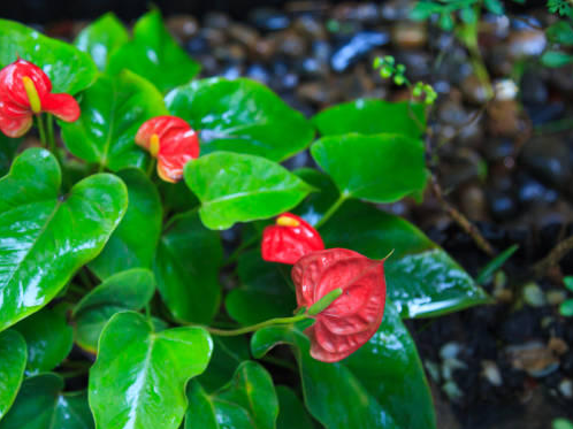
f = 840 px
Tell me if the red anthurium flower seen at [345, 307] would slide into a 16 cm opening without touching the sides.
Yes.

How wide do my fingers need to spread to hold the green stem seen at [257, 326]?
About 0.4 cm.

the depth at the glossy green leaf seen at [32, 240]?
About 62.7 cm.

What's the depth of the thin branch seen at [461, 219] in this frame?
About 78.6 cm.

